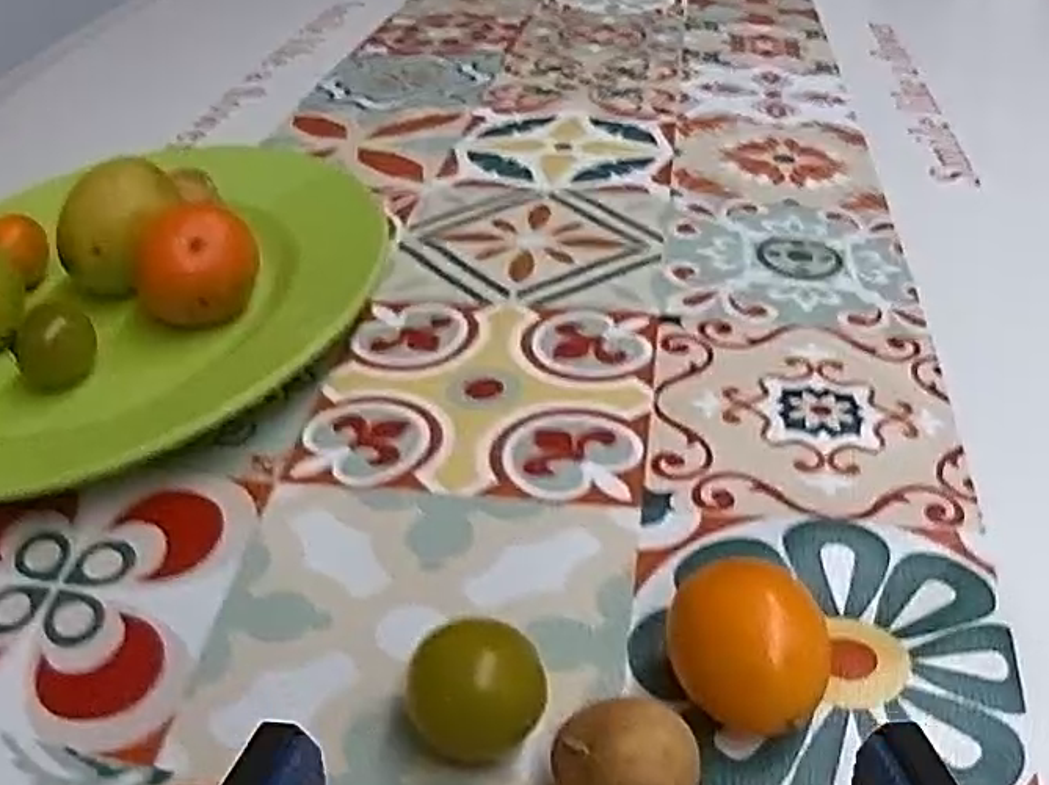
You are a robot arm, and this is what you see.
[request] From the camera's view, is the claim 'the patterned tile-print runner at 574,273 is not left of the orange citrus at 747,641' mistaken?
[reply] yes
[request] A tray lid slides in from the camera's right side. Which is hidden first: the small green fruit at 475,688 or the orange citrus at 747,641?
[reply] the orange citrus
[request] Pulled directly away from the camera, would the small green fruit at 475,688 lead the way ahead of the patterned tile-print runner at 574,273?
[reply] no
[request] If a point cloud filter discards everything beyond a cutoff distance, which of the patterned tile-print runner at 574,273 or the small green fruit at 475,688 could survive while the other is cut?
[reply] the small green fruit
